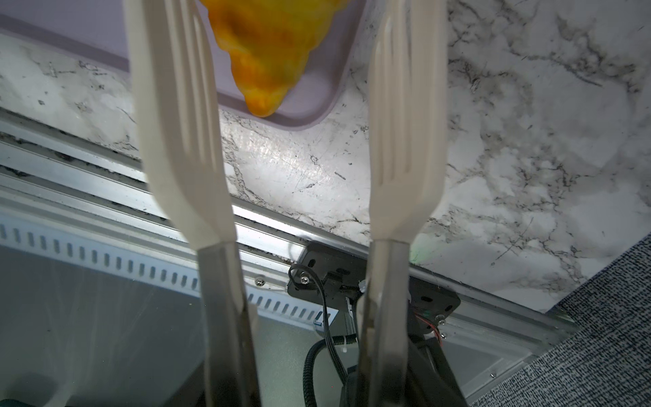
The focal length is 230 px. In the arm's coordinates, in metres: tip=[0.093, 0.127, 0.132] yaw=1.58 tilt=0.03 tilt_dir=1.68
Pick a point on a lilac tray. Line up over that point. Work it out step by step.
Lilac tray: pixel (80, 27)
Where the gripper would land: (308, 189)
Gap right in the picture ≈ -0.143 m
Gap up in the picture ≈ 0.112 m
Picture right, in the arm's axes = (cos(yaw), sin(yaw)) = (cos(1.58), sin(1.58)) = (-0.009, 1.000)
Picture up, in the arm's axes = (-sin(yaw), cos(yaw)) = (-1.000, -0.009)
Move = gap right × picture right + gap up × picture up = -0.143 × (-0.009, 1.000) + 0.112 × (-1.000, -0.009) = (-0.111, -0.144) m
New position = tip + move = (0.093, 0.127) + (-0.111, -0.144) = (-0.018, -0.017) m
Distance to move = √((-0.111)² + (-0.144)²) = 0.182 m
Lined up to begin with (within 0.02 m)? 0.182 ≥ 0.02, so no
